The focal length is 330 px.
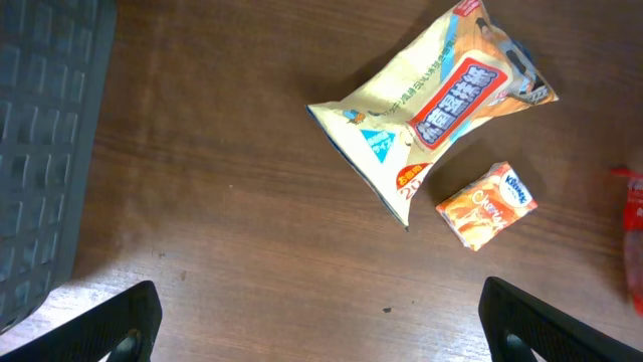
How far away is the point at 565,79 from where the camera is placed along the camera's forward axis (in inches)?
12.67

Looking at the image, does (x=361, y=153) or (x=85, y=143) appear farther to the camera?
(x=85, y=143)

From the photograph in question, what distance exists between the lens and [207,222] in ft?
1.108

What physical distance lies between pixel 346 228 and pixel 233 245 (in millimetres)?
118

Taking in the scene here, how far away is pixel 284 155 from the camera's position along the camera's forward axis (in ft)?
1.090

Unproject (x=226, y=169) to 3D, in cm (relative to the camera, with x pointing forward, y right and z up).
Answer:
(33.4, -9.8, 1.3)

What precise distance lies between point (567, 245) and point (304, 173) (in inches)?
10.97

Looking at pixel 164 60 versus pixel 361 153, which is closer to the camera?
pixel 361 153

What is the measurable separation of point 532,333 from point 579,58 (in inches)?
14.14

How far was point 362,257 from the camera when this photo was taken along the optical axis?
0.336 meters

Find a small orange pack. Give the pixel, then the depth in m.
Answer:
[486, 205], 0.298 m

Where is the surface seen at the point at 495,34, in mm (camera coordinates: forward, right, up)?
(283, 152, 129)

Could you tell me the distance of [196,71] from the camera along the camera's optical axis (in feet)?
1.080

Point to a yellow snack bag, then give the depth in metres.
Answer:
[432, 102], 0.289 metres

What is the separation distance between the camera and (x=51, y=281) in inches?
11.86

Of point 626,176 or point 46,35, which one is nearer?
point 46,35

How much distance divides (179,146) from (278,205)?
119 millimetres

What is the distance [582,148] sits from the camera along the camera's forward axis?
12.80 inches

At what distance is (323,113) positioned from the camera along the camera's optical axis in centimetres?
27.0
